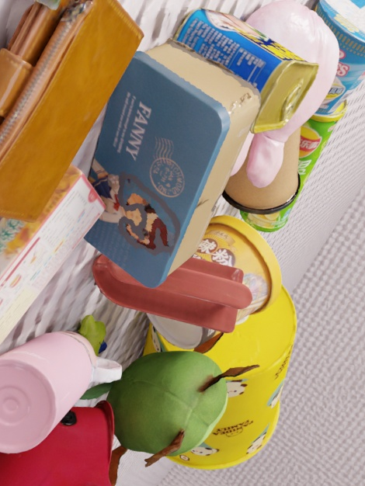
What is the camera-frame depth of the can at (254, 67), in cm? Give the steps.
Opposite edges: (175, 34), (298, 106)
Physical span across the view ≈ 10.6 cm
Span in the image = √((298 - 175)² + (106 - 34)²) = 143 px
Focal length ≈ 710 px
Depth = focal length · physical span / span in the image = 710 · 10.6 / 143 = 52.6 cm
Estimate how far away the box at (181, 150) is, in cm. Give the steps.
Opposite edges: (204, 58), (113, 262)
Physical span across the view ≈ 15.9 cm
Span in the image = √((204 - 113)² + (262 - 58)²) = 223 px
Depth = focal length · physical span / span in the image = 710 · 15.9 / 223 = 50.6 cm
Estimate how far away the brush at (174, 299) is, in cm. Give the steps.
Opposite edges: (92, 266), (250, 304)
Physical span across the view ≈ 14.8 cm
Span in the image = √((250 - 92)² + (304 - 266)²) = 163 px
Depth = focal length · physical span / span in the image = 710 · 14.8 / 163 = 64.5 cm
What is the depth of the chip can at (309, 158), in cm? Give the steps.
Opposite edges: (347, 101), (255, 229)
Physical span across the view ≈ 20.7 cm
Span in the image = √((347 - 255)² + (229 - 101)²) = 158 px
Depth = focal length · physical span / span in the image = 710 · 20.7 / 158 = 93.0 cm
